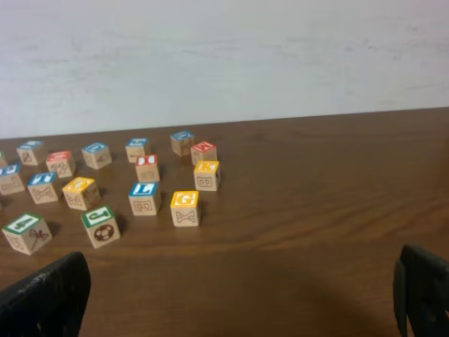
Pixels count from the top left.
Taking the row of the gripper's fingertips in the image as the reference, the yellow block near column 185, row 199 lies above it.
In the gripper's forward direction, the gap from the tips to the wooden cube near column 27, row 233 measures 18.8 cm.
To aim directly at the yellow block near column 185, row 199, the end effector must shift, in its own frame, down.
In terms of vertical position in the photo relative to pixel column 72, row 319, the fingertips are further up.
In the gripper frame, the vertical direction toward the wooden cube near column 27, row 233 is down.
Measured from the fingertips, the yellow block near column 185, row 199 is 26.3 cm away.
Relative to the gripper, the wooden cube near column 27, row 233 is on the left.
